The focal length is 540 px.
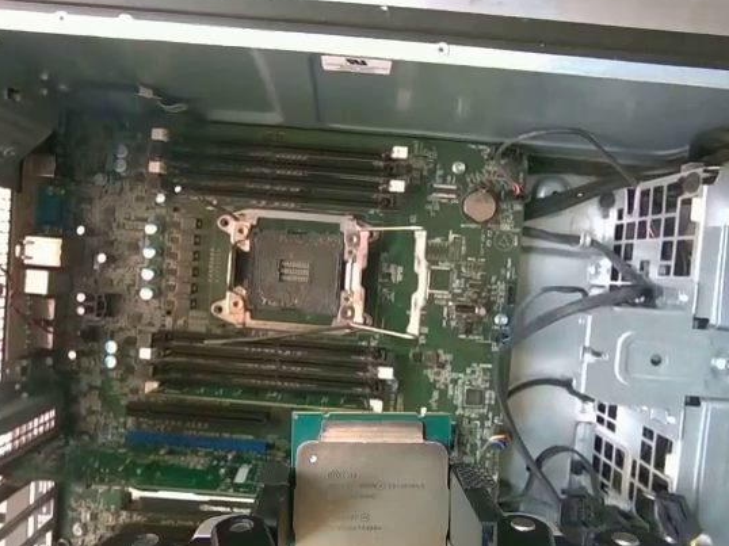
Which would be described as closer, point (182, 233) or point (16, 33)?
point (16, 33)

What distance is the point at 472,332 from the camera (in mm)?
351

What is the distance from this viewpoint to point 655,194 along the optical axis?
31.7 centimetres

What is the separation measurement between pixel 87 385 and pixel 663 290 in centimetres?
35.4

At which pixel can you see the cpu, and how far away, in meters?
(370,511), 0.147 meters

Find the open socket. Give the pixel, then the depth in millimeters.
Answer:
(293, 266), 342 millimeters

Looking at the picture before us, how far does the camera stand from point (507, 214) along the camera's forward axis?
35.2 centimetres

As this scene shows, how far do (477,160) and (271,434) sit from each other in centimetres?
22.3

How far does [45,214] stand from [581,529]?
361mm

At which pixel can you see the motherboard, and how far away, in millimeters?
(449,300), 351 millimeters

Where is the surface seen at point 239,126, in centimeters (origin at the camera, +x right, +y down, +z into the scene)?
(-8.1, -9.4, 34.3)

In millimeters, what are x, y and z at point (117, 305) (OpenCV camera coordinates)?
(-161, 21, 340)

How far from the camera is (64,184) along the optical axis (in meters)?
0.336

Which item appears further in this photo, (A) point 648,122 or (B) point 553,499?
(B) point 553,499

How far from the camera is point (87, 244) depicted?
0.338m

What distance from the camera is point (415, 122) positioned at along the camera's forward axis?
322mm

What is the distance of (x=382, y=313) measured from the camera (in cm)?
34.9

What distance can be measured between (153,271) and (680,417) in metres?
0.308

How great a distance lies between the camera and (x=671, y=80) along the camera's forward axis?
0.677 feet

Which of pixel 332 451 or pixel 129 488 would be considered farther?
pixel 129 488
